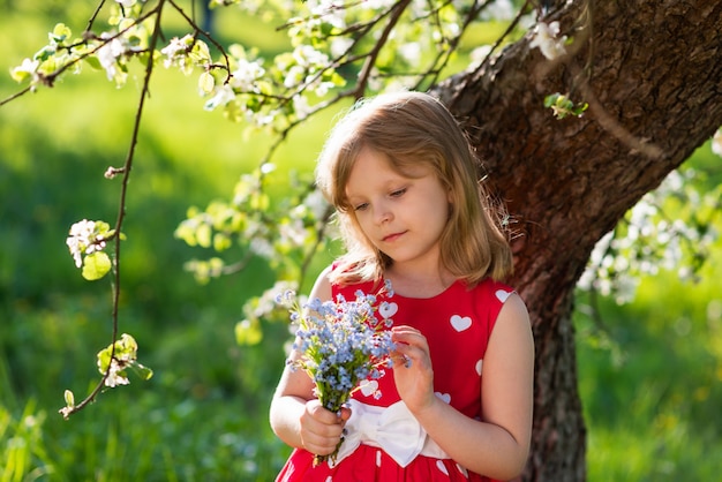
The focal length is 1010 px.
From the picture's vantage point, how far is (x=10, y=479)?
3.15 meters

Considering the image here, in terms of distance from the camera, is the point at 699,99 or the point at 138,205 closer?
the point at 699,99

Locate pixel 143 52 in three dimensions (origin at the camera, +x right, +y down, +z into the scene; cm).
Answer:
(-43, -37, 200)

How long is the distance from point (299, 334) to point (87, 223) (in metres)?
0.49

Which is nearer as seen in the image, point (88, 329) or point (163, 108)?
point (88, 329)

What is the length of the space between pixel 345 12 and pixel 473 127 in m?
0.57

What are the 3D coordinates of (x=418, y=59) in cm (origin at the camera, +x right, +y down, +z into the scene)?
(21, -66, 366)

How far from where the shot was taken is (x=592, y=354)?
17.2 ft

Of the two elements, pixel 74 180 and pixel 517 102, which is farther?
pixel 74 180

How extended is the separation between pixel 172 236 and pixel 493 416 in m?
4.44

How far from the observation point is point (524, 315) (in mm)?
2070

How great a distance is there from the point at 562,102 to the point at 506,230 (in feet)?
1.74

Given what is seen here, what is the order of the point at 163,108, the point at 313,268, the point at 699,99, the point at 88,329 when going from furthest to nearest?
the point at 163,108 → the point at 313,268 → the point at 88,329 → the point at 699,99

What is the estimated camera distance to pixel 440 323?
2.09 m

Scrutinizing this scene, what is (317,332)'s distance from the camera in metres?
1.72

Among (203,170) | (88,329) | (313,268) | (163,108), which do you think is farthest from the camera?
(163,108)

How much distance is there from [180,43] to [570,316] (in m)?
1.46

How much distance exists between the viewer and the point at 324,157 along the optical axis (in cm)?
210

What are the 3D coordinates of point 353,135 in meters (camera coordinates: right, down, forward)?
(-0.01, -0.21, 2.02)

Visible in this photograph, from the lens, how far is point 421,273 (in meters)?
2.15

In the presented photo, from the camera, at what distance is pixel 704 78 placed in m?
2.13

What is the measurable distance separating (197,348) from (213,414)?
67cm

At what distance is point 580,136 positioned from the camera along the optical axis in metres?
2.29
